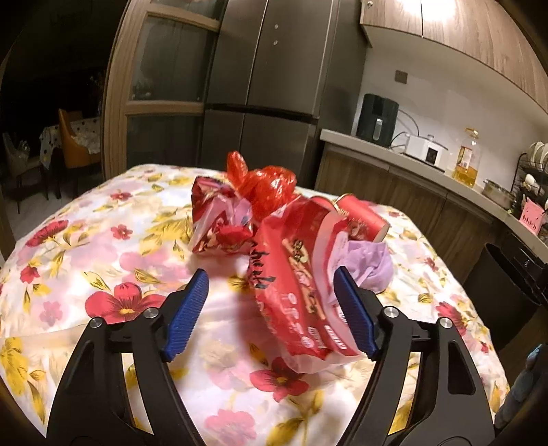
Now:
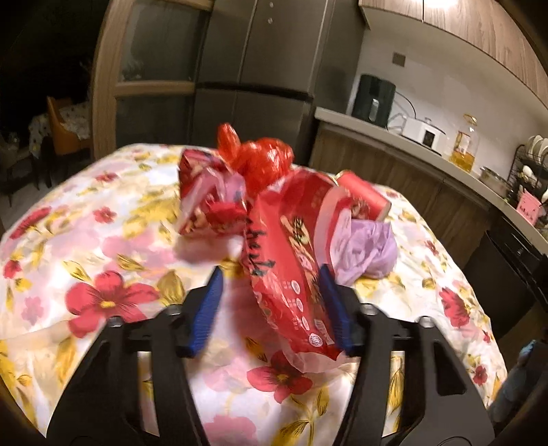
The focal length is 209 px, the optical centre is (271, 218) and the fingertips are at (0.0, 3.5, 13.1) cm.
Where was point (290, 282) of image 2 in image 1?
[288, 294]
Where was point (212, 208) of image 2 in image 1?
[222, 230]
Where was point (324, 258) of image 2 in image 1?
[321, 275]
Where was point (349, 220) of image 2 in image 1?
[345, 241]
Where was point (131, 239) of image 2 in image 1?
[146, 255]
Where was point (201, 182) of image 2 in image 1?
[212, 207]
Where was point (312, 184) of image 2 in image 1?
[311, 210]
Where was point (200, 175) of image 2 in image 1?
[211, 200]
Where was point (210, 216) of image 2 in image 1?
[220, 237]
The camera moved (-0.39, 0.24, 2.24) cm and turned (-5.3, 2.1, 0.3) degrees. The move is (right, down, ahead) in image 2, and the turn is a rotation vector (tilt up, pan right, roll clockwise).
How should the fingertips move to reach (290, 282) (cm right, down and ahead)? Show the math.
Same point in image 1: (288, 294)
Lens distortion: small
Without the rotation = (288, 294) rotated by (5.3, -2.1, -0.3) degrees = (280, 273)
Parallax in x = 280 - 290 = -10 px
Pixels from centre = 280 - 271 = 9 px
Depth = (focal length * move right - pixels from centre * move ahead) / parallax = (209 * (-0.39) - 9 * 2.24) / (-10) = (-81.51 - 20.16) / (-10) = -101.67 / (-10) = 10.2 cm
Right of the camera = (x - centre x) * depth / focal length = (290 - 271) * 10.2 / 209 = 0.9 cm
Down from the camera = (y - centre y) * depth / focal length = (282 - 218) * 10.2 / 209 = 3.1 cm
From the fingertips = (right, down, depth) - fingertips = (0.9, 3.1, 10.2) - (0.0, 3.5, 13.1) = (0.9, -0.4, -2.9) cm
Is that point where the fingertips would close? maybe
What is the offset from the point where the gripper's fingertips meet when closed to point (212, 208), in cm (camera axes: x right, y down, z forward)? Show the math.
Same point in image 1: (222, 230)
Lens distortion: small
Without the rotation = (222, 230) rotated by (5.3, -2.1, -0.3) degrees = (214, 211)
Parallax in y = 211 - 208 = 3 px, too small to triangulate
Depth by eye ~ 15.4 cm
Right of the camera ~ -4.5 cm
Down from the camera ~ -0.8 cm
From the fingertips = (right, down, depth) - fingertips = (-4.5, -0.8, 15.4) - (0.0, 3.5, 13.1) = (-4.5, -4.3, 2.3) cm
Is that point where the fingertips would close? no
